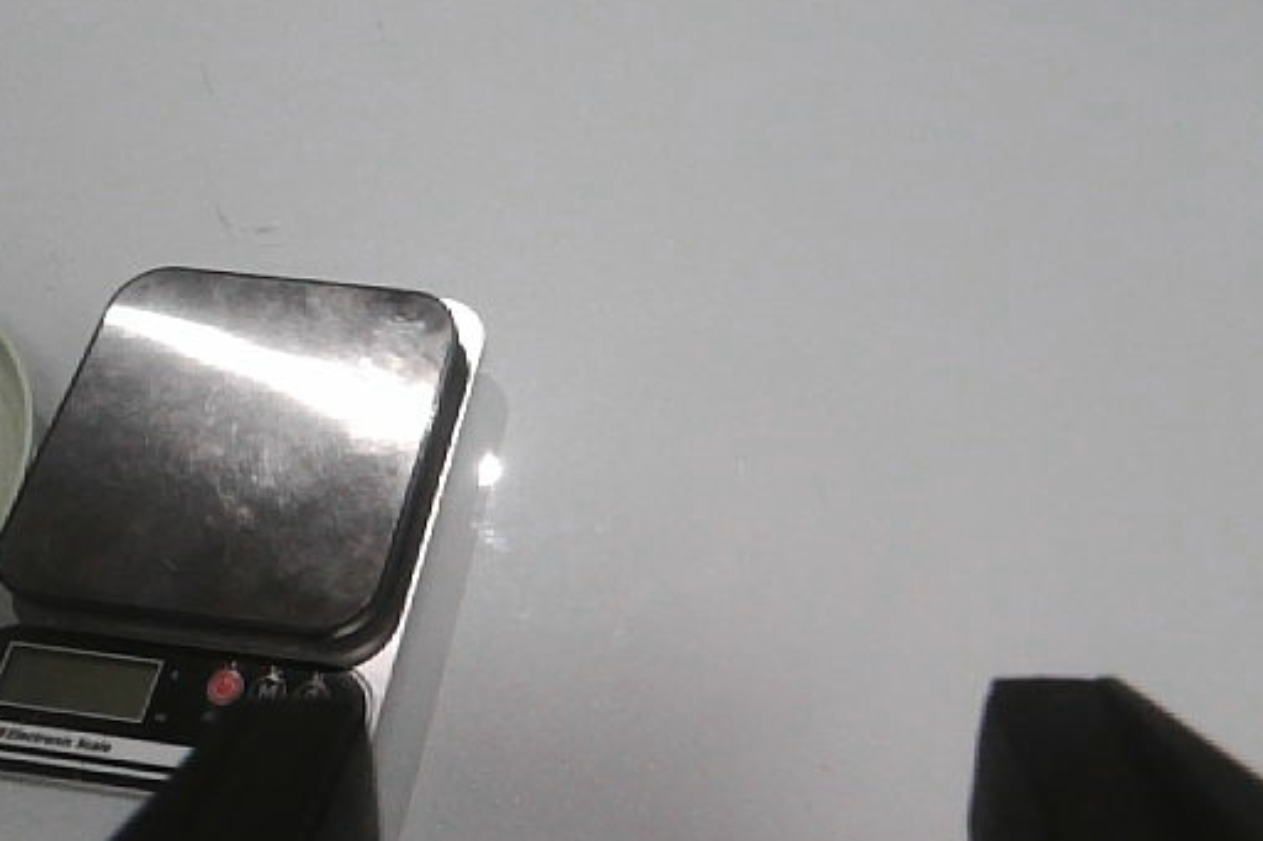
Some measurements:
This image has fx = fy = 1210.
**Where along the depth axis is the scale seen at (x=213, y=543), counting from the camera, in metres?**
0.41 metres.

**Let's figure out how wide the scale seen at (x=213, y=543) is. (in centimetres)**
14 centimetres.

